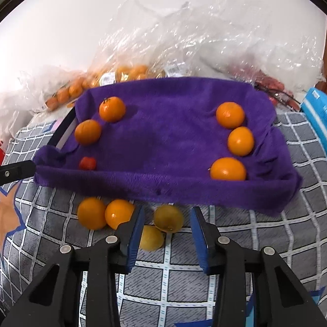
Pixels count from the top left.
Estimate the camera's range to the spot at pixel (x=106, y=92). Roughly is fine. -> 27 cm
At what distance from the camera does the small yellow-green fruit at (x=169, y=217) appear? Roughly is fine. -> 13 cm
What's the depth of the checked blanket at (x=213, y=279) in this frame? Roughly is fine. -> 10 cm
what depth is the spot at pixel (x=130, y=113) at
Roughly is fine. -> 25 cm
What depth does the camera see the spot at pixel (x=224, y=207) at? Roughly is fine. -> 14 cm
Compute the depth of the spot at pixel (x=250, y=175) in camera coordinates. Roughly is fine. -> 15 cm
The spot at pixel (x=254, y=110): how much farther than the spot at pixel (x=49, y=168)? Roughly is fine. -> 4 cm
